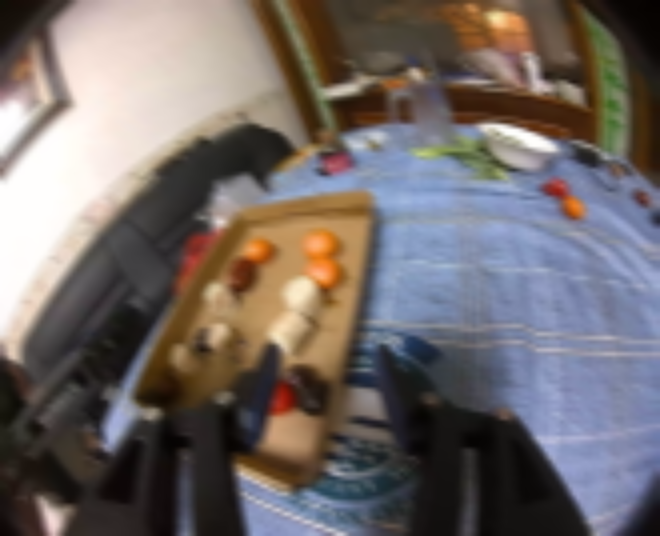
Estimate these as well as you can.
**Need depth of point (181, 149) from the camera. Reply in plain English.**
It's roughly 101.5 cm from the lens.

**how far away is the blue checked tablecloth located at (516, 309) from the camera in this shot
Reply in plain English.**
16.9 cm, roughly.

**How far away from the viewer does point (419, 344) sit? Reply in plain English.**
That's 18.4 cm.

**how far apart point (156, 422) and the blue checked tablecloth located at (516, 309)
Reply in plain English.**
My estimate is 24.2 cm.

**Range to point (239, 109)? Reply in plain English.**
The camera is 116.5 cm from point (239, 109).

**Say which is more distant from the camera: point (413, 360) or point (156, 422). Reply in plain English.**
Point (413, 360).

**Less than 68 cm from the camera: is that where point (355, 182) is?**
yes

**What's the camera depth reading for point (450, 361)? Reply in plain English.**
About 16.5 cm.

